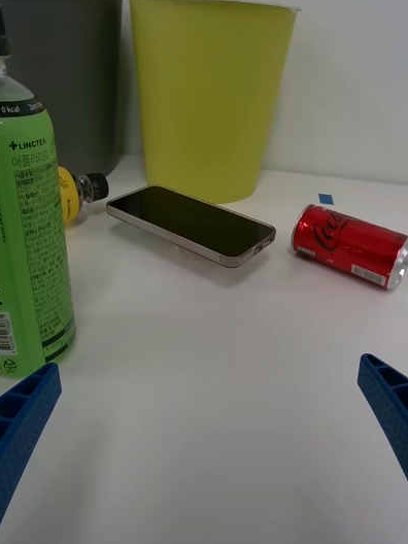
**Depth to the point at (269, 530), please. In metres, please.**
0.197

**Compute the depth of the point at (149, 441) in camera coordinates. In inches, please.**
9.1

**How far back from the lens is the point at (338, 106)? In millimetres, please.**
592

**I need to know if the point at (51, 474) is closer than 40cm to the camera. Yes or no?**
Yes.

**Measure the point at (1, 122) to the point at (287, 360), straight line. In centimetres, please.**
23.1

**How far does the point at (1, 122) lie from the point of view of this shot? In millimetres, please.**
182

